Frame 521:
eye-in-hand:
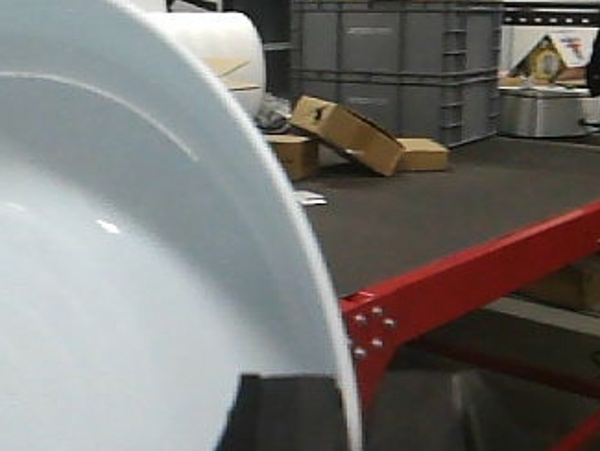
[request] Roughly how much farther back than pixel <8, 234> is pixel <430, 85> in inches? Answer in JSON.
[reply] {"answer_in": 86.9}
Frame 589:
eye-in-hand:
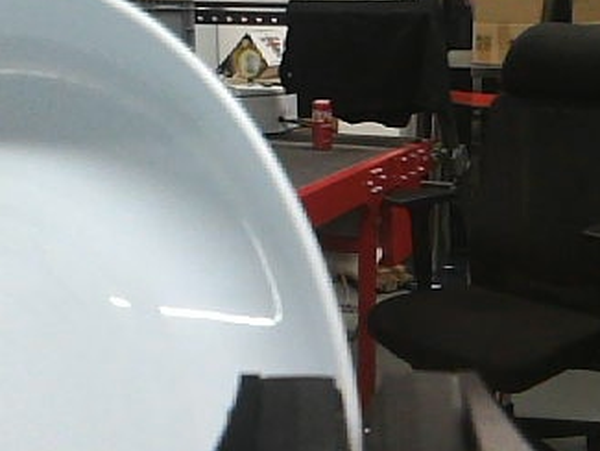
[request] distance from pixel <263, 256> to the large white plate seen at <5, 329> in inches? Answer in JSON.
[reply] {"answer_in": 2.1}
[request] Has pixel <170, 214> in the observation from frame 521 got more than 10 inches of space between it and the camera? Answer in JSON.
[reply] {"answer": false}
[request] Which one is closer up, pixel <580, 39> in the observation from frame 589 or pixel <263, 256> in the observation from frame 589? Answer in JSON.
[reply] {"answer": "pixel <263, 256> in the observation from frame 589"}
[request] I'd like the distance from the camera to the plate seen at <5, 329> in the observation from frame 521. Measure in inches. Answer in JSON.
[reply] {"answer_in": 7.0}
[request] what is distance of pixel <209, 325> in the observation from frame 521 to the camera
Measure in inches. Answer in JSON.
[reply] {"answer_in": 6.5}
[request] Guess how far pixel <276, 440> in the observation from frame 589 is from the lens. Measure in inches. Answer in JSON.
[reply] {"answer_in": 3.9}
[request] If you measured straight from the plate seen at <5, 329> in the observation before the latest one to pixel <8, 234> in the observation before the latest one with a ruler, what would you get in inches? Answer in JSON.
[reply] {"answer_in": 0.7}
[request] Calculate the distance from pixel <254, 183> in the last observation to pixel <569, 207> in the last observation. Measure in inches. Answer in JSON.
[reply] {"answer_in": 81.5}
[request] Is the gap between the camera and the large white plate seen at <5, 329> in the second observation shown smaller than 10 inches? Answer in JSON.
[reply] {"answer": true}
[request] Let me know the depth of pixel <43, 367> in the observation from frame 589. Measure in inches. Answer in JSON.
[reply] {"answer_in": 6.7}
